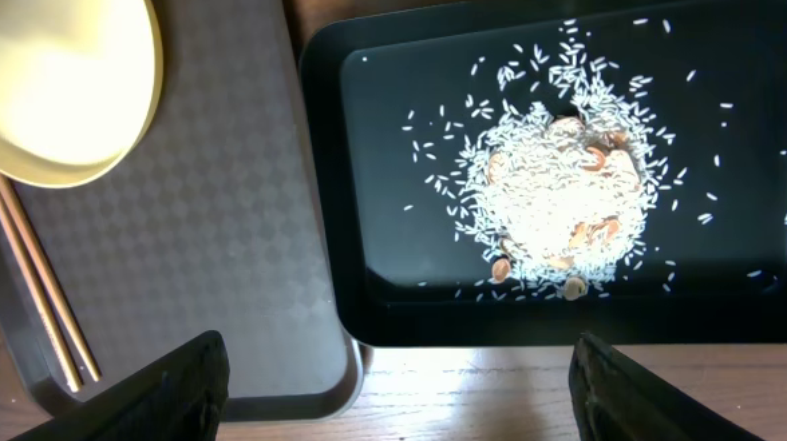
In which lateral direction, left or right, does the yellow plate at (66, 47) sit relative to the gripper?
Left.
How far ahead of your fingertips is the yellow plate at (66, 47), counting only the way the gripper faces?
23.3 centimetres.
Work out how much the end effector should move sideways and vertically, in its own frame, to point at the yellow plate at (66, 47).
22.0 centimetres left and 5.3 centimetres up.
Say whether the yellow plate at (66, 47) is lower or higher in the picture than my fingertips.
Higher.
